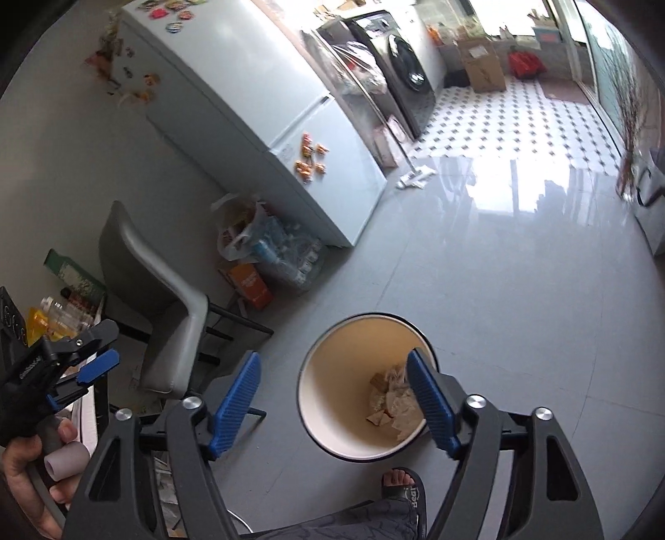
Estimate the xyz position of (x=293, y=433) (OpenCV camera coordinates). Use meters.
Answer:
(-0.144, 0.547, 0.818)

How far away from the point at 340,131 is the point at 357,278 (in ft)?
2.085

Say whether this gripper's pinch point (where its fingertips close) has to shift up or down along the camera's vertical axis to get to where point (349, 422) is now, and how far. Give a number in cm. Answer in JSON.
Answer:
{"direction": "down", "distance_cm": 24.0}

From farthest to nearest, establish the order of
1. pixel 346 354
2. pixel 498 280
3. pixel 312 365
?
pixel 498 280 > pixel 346 354 > pixel 312 365

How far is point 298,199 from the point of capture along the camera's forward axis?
3.141 feet

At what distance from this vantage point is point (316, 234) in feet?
3.817

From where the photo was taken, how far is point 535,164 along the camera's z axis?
0.802 meters

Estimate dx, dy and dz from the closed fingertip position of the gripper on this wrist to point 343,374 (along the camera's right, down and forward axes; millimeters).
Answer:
(22, 144, 367)

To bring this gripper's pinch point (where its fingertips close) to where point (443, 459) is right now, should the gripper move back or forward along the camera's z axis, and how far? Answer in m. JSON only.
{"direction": "forward", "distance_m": 0.403}

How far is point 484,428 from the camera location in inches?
2.34

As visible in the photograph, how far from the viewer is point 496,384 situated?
56.7 cm

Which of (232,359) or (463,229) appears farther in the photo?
(232,359)

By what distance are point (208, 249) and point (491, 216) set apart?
4.262ft

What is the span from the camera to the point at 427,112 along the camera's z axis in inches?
55.15

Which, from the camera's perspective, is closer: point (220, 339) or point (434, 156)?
point (434, 156)

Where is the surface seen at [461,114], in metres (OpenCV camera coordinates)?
(0.872, -1.151, 1.275)

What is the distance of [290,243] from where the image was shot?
3.516 ft

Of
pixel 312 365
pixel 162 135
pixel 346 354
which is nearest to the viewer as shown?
pixel 312 365

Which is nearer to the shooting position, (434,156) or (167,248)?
(167,248)

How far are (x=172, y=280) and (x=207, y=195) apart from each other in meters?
0.585

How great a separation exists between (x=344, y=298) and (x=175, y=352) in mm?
673

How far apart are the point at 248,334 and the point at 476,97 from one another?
7.406ft

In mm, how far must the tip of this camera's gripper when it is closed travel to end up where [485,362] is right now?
683

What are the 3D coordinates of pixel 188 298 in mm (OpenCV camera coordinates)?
(-490, 47, 772)

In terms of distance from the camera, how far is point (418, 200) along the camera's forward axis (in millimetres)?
1087

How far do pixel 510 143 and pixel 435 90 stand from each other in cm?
102.5

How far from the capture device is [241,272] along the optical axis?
1133mm
